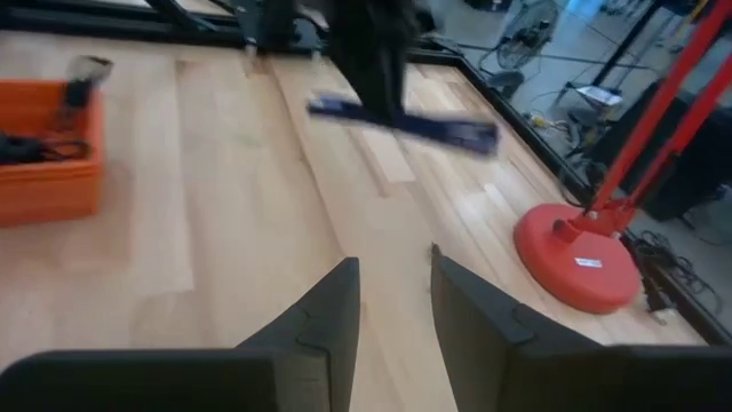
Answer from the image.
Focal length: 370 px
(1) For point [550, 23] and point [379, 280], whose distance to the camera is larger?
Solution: point [550, 23]
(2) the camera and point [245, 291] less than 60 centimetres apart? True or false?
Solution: true
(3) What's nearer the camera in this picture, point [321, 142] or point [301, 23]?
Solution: point [321, 142]
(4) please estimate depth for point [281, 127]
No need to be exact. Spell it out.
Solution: forty-eight centimetres
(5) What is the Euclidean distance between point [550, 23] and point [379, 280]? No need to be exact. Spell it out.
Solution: three hundred thirty-one centimetres
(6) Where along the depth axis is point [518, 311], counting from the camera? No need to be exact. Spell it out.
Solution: seven centimetres
